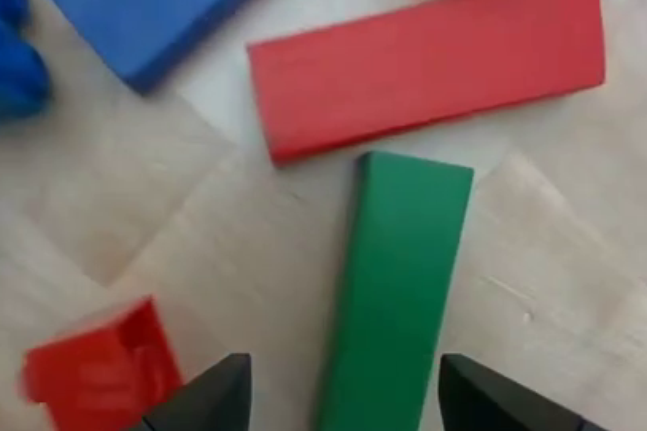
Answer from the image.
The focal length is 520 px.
The horizontal and vertical correction to target the long red plastic bar at (x=425, y=73) is 1.6 cm to the right and 5.9 cm up.
In the plane perpendicular to the gripper's axis, the tool must move to align with the long green plastic bar at (x=391, y=314) by 1.1 cm to the right and 0.7 cm up.
Depth-wise, along the approach, the long red plastic bar at (x=425, y=73) lies in front of the fingers by 2.1 cm.
